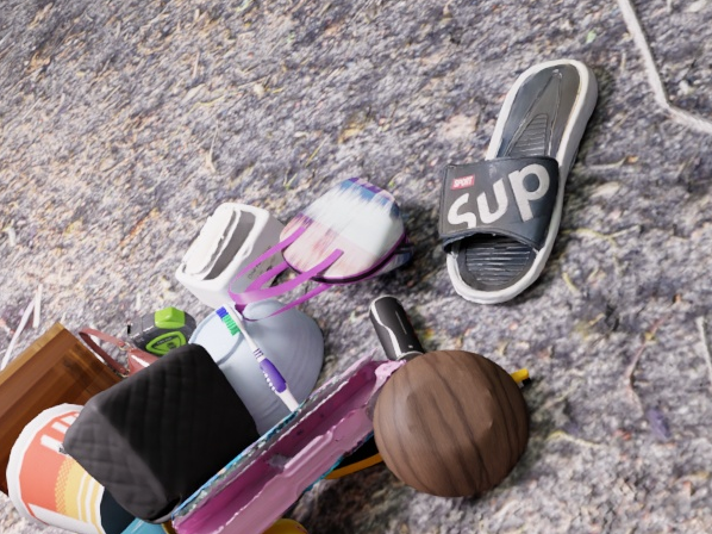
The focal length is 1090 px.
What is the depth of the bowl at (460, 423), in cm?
83.3
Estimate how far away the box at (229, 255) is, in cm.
114.0
